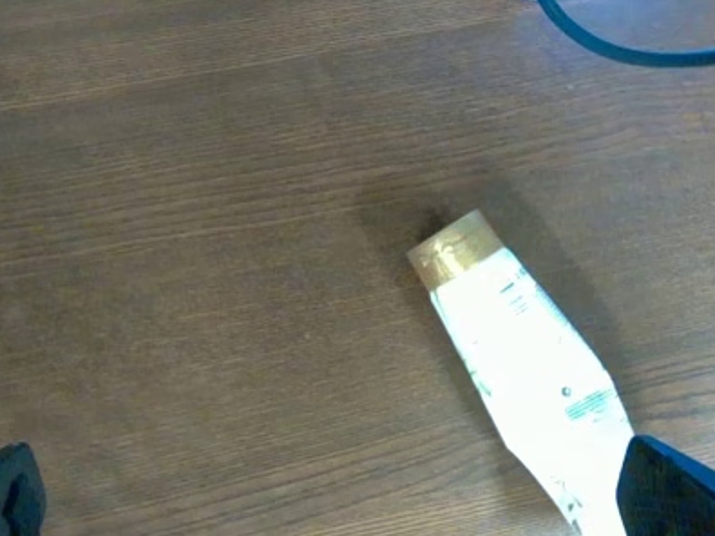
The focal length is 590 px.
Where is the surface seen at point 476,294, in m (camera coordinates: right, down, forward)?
(0.063, 0.014, 0.315)

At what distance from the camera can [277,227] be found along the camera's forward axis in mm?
356

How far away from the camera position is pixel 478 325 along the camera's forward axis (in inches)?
12.37

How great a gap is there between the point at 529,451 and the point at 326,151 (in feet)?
0.688

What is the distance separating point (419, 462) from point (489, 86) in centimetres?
23.7

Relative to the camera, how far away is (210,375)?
0.338 metres

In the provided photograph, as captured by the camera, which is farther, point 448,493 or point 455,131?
point 455,131

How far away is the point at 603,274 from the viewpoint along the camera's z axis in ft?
1.192

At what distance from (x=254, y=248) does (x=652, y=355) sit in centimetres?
24.7

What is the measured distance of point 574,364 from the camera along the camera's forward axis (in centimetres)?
31.3

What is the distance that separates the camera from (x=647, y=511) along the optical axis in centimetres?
8.4

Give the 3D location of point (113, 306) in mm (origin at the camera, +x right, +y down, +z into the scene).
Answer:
(-145, 23, 342)

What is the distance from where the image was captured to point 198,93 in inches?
14.45

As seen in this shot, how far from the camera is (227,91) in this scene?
369 mm

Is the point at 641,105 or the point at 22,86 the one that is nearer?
the point at 22,86

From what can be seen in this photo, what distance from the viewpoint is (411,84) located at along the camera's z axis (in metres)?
0.377

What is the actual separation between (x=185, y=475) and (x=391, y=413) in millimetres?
122

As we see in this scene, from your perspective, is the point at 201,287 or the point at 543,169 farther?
the point at 543,169

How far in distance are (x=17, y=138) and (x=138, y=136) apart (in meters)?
0.075

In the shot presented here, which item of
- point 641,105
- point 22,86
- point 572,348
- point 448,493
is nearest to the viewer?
point 572,348

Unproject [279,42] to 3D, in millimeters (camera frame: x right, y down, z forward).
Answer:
(-51, -145, 376)

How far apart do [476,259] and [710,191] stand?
0.175 metres

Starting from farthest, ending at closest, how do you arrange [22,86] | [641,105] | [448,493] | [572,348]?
[641,105]
[22,86]
[448,493]
[572,348]
